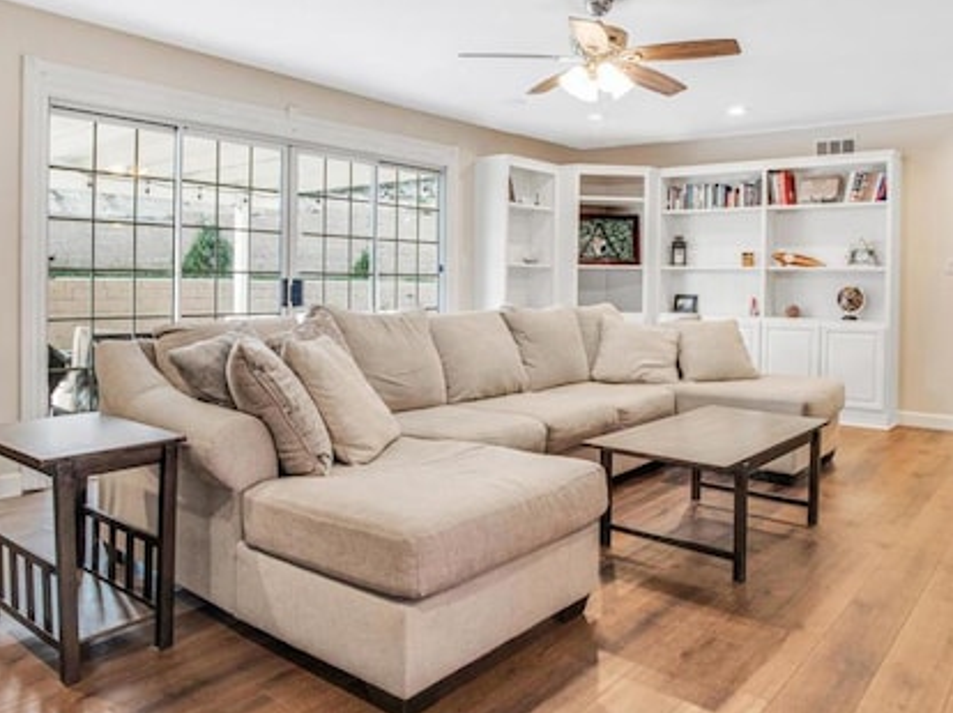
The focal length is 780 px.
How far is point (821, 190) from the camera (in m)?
6.23
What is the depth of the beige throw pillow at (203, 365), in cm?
252.1
